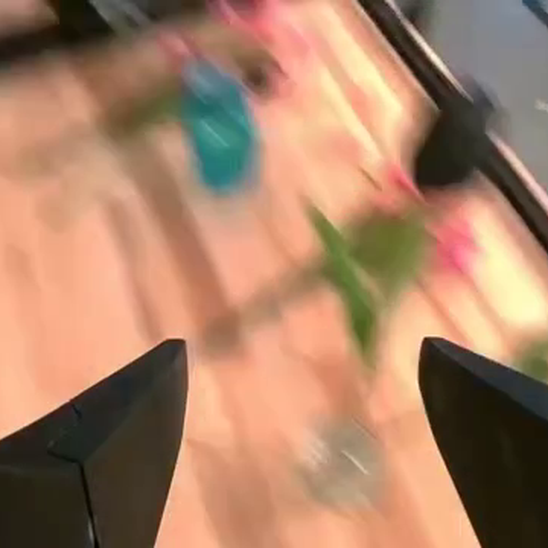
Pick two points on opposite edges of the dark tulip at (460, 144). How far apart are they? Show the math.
Real size ≈ 6.6 cm
Endpoints: (429, 128), (482, 155)
Size in the image = sqrt((482 - 429)^2 + (155 - 128)^2) = 59 px
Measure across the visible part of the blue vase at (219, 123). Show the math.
Real size ≈ 6.0 cm
Endpoints: (186, 133), (249, 115)
Size in the image = sqrt((249 - 186)^2 + (133 - 115)^2) = 66 px
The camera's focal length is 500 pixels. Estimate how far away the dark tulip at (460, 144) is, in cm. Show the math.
Depth = focal length * real size / size in the image = 500 * 6.6 / 59 = 55.9 cm
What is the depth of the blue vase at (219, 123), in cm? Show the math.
Depth = focal length * real size / size in the image = 500 * 6.0 / 66 = 45.5 cm
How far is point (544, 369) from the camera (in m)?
0.464
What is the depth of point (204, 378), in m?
0.456
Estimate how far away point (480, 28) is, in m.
1.918
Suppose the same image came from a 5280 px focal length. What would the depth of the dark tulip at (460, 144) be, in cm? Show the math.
Depth = focal length * real size / size in the image = 5280 * 6.6 / 59 = 590.6 cm
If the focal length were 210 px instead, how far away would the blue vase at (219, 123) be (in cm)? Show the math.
Depth = focal length * real size / size in the image = 210 * 6.0 / 66 = 19.1 cm
